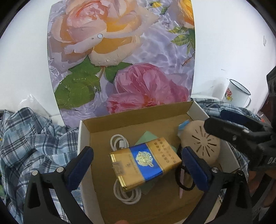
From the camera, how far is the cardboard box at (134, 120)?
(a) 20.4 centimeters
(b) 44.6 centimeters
(a)
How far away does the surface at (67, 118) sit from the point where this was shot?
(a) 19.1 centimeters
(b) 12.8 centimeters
(a)
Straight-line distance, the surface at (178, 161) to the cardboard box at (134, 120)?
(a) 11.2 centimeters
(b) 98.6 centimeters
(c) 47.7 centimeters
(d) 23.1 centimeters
(a)
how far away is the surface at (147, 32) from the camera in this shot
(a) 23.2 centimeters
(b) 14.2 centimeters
(b)
